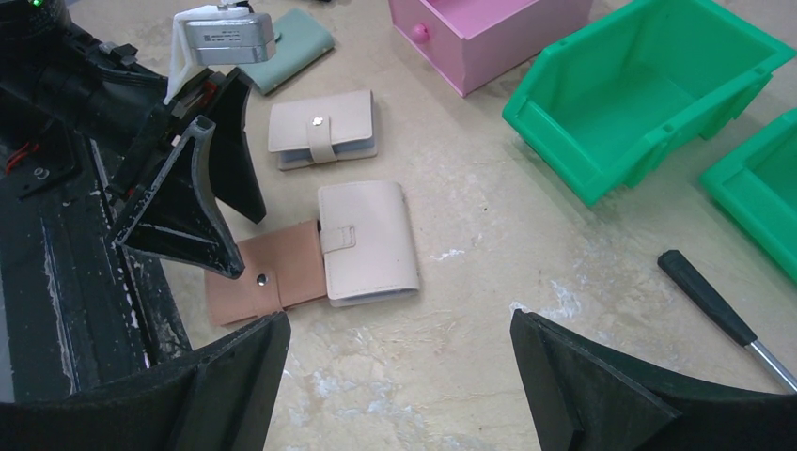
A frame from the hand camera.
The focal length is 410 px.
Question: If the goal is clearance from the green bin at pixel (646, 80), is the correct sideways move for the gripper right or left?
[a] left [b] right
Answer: a

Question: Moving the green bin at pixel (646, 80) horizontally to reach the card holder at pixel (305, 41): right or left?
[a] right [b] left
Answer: b

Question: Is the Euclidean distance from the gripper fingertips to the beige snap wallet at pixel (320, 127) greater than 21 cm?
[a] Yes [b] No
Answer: a

